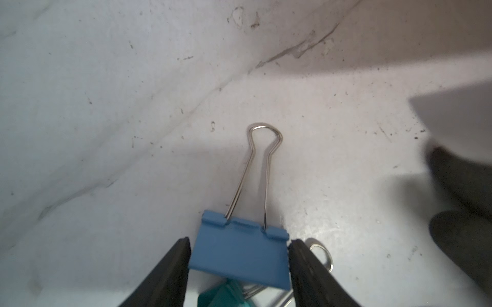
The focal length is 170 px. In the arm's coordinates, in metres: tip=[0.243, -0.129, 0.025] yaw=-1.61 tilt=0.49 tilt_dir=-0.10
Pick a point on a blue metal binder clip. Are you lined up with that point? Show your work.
Blue metal binder clip: pixel (240, 256)
Spot straight below the gripper: (242, 248)
Gap right in the picture ≈ -0.001 m
Gap up in the picture ≈ -0.001 m
Picture right, in the arm's axes = (cos(yaw), sin(yaw)) = (cos(-1.61), sin(-1.61)) = (-0.039, -0.999)
Picture up, in the arm's axes = (-sin(yaw), cos(yaw)) = (0.999, -0.039)
Move = gap right · picture right + gap up · picture up = -0.001 · (-0.039, -0.999) + (-0.001) · (0.999, -0.039) = (-0.001, 0.001) m
Target = tip + move = (0.243, -0.129) + (-0.001, 0.001) = (0.242, -0.128) m
Distance to move = √((-0.001)² + 0.001²) = 0.001 m
Lined up (within 0.02 m)? 0.001 < 0.02, so yes
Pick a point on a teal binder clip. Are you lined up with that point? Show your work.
Teal binder clip: pixel (223, 295)
Spot straight below the gripper: (242, 248)
Gap right in the picture ≈ -0.010 m
Gap up in the picture ≈ -0.024 m
Picture right, in the arm's axes = (cos(yaw), sin(yaw)) = (cos(-1.61), sin(-1.61)) = (-0.039, -0.999)
Picture up, in the arm's axes = (-sin(yaw), cos(yaw)) = (0.999, -0.039)
Move = gap right · picture right + gap up · picture up = -0.010 · (-0.039, -0.999) + (-0.024) · (0.999, -0.039) = (-0.024, 0.011) m
Target = tip + move = (0.243, -0.129) + (-0.024, 0.011) = (0.219, -0.118) m
Distance to move = √((-0.024)² + 0.011²) = 0.026 m
Lined up (within 0.02 m)? 0.026 ≥ 0.02, so no
